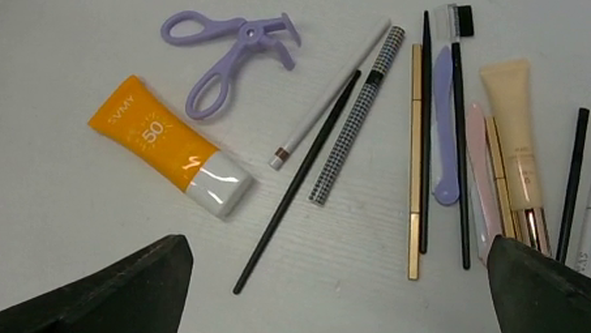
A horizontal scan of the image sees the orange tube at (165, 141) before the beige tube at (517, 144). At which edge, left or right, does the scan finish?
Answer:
right
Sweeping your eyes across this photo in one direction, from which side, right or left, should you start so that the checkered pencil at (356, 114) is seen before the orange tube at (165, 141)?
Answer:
right
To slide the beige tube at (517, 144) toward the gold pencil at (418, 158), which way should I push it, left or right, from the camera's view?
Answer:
left
